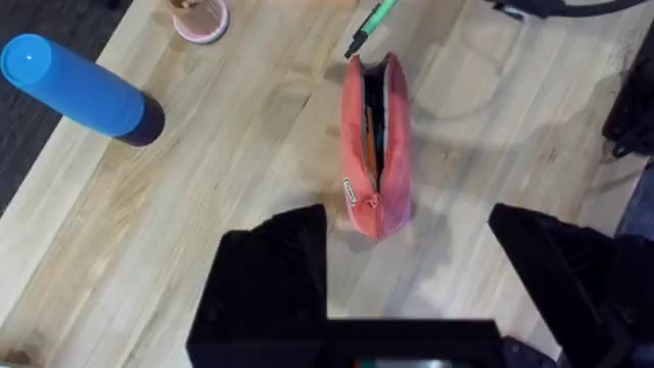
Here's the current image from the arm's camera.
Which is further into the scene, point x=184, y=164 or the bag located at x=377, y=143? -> Point x=184, y=164, I'd say.
